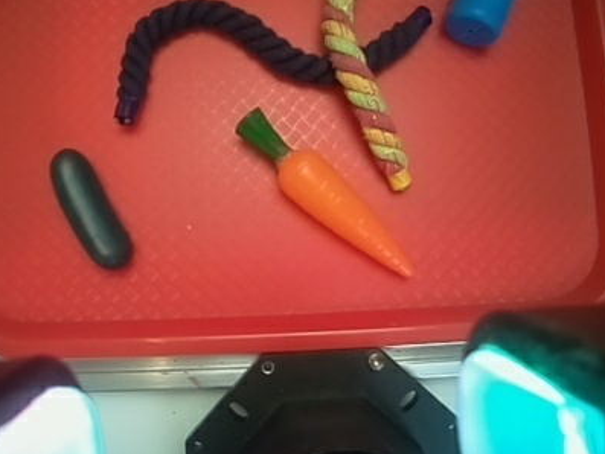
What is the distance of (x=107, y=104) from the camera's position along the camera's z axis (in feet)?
0.953

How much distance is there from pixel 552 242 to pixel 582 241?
2.0cm

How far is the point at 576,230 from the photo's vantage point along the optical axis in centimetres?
30.3

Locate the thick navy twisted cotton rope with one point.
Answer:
[233,22]

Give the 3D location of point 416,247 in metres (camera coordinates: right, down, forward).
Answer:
(0.067, 0.012, 0.296)

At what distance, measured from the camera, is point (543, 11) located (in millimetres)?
312

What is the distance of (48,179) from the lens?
287mm

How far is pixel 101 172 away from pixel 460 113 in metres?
0.217

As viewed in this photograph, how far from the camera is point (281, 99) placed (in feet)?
0.968

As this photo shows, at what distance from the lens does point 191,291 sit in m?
0.288

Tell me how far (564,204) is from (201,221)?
0.712 feet

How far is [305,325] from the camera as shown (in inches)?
10.99

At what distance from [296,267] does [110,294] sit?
0.108m

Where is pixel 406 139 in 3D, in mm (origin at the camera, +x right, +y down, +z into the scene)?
(62, -52, 299)

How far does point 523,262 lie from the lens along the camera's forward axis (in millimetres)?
300
